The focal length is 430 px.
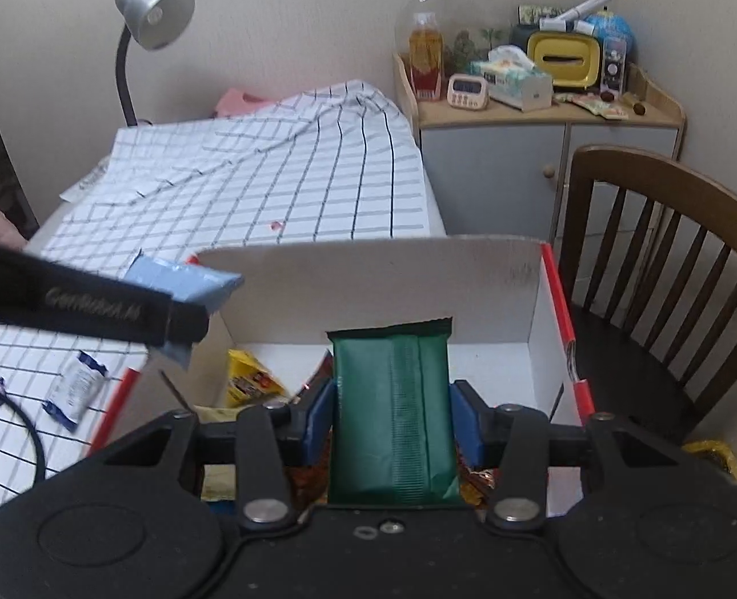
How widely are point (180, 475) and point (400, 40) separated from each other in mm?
986

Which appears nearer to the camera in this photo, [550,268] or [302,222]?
[550,268]

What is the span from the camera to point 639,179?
22.72 inches

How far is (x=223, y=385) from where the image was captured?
36.6cm

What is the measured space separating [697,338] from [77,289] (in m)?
0.89

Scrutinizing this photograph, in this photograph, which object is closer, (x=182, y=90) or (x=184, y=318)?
(x=184, y=318)

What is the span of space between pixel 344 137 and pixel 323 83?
336 millimetres

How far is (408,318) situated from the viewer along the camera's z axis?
35.1cm

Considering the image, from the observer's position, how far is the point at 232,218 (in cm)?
58.9

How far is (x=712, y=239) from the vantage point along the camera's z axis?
0.54m

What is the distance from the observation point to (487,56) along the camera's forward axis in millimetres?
809

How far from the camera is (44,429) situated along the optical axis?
1.110 feet

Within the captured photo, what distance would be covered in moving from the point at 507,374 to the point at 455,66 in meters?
0.73

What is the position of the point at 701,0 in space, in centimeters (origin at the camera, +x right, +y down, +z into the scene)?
(65.2, -59.6, 48.3)

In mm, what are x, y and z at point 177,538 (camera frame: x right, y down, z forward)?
(-27, 33, 49)

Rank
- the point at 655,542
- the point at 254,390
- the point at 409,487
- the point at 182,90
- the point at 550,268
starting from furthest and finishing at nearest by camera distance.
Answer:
the point at 182,90 > the point at 254,390 > the point at 550,268 > the point at 409,487 > the point at 655,542

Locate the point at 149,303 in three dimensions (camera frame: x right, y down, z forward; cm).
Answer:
(-6.8, 0.1, 12.1)

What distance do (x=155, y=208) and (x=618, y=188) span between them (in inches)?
32.83

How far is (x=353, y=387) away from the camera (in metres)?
0.14

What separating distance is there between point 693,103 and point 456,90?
528mm

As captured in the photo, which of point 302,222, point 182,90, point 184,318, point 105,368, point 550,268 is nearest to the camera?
point 184,318

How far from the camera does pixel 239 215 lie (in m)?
0.59

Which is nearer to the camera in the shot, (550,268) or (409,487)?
(409,487)
